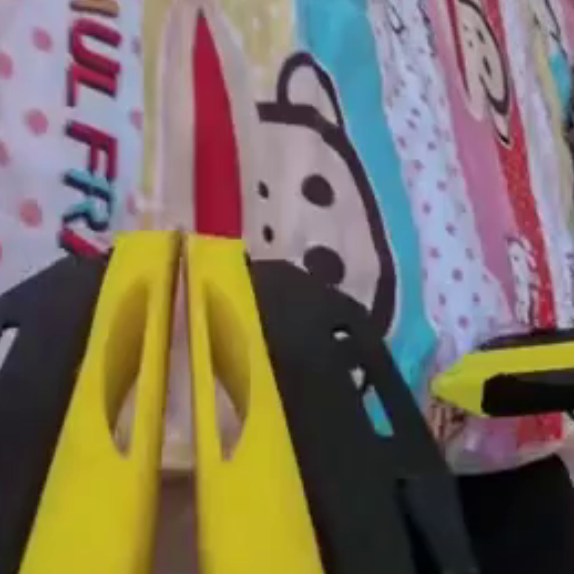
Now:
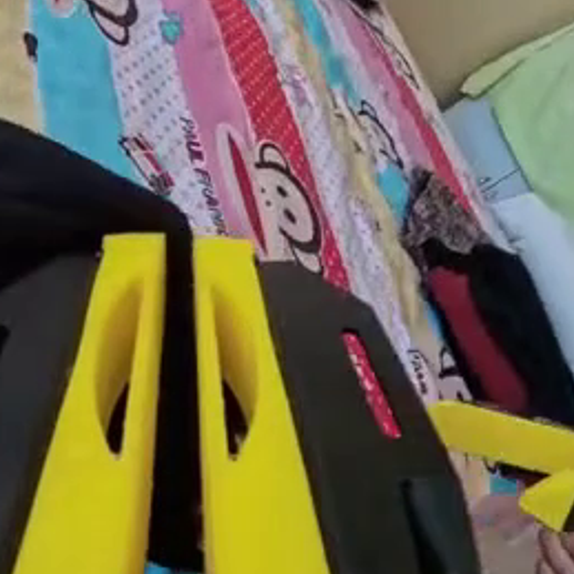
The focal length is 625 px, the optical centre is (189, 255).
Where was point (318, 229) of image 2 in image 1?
[507, 90]
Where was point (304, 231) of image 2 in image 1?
[498, 87]
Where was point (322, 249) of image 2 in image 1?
[509, 113]
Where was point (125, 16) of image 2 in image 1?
out of view
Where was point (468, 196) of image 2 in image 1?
out of view
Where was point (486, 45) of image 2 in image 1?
out of view
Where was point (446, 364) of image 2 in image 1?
out of view
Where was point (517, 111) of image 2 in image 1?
out of view
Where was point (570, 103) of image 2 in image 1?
out of view
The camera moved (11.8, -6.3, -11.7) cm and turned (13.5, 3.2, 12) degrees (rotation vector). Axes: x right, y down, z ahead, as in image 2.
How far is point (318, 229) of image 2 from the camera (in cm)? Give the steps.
In image 1: (507, 90)
Lens distortion: too large to triangulate
Depth by eye ≈ 79.8 cm
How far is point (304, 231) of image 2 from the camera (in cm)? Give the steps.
In image 1: (498, 87)
Lens distortion: too large to triangulate
Depth by eye ≈ 77.4 cm
